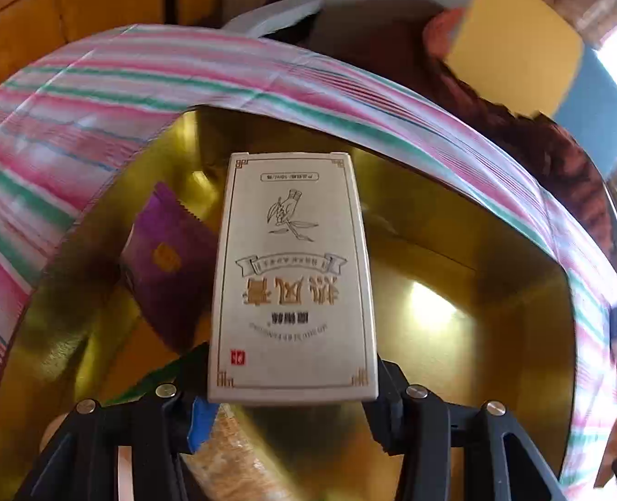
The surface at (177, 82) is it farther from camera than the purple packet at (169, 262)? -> Yes
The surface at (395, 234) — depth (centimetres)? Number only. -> 17.6
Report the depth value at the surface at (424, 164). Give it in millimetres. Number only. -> 215
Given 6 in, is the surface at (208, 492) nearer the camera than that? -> Yes
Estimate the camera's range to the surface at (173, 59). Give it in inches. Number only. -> 9.5
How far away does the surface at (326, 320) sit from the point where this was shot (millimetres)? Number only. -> 82
